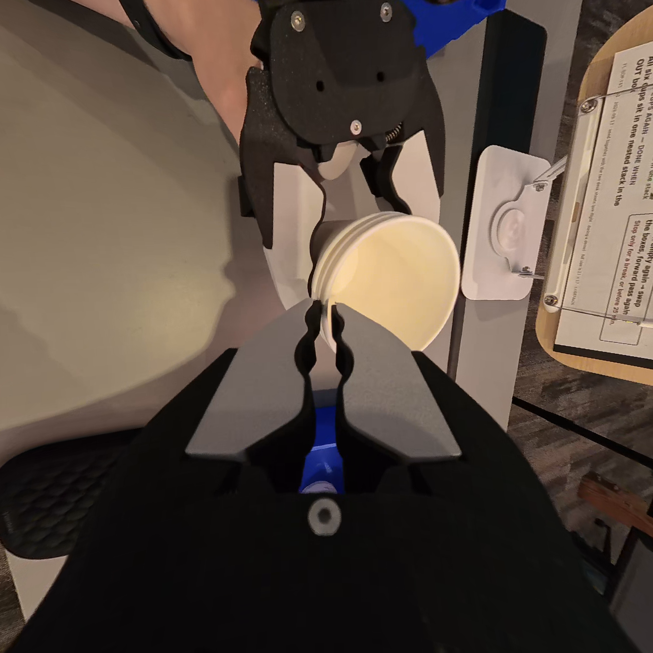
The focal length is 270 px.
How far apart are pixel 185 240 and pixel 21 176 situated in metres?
0.130

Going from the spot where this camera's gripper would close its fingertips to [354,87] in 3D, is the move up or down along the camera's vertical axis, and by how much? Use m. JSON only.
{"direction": "up", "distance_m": 0.098}

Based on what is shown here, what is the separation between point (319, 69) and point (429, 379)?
0.134 metres

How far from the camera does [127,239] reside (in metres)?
0.271

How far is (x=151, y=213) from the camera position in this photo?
0.273m

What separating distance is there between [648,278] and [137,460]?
1.356 feet

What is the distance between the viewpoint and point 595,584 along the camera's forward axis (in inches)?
75.69

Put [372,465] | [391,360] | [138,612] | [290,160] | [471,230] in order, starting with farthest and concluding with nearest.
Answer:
[471,230] → [290,160] → [391,360] → [372,465] → [138,612]

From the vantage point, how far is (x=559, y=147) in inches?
53.52

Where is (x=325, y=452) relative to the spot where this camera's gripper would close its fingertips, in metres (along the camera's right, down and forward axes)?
(-0.001, 0.197, 0.264)

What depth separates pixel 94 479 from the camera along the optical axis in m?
0.286

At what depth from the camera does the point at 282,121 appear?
123 millimetres

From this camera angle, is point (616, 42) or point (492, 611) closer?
point (492, 611)

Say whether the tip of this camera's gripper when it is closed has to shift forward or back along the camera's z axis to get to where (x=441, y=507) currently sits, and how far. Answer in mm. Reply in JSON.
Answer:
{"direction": "back", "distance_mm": 93}

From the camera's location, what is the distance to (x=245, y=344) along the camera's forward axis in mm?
96

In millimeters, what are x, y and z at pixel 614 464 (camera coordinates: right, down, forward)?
(2564, 1230, 2443)

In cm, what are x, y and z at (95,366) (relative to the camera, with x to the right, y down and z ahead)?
(-23.8, 4.2, 28.2)

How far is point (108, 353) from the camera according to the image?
0.284 meters

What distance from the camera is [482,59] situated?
14.55 inches

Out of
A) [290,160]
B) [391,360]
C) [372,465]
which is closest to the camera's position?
[372,465]

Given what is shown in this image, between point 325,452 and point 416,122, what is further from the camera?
point 325,452

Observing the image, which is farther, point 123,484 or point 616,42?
point 616,42

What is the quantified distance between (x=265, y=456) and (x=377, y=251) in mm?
155

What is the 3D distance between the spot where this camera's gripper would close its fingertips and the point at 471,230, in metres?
0.378

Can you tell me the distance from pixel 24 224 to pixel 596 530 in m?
4.157

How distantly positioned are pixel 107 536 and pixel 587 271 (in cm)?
41.0

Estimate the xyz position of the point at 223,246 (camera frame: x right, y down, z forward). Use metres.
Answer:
(-0.114, -0.089, 0.303)
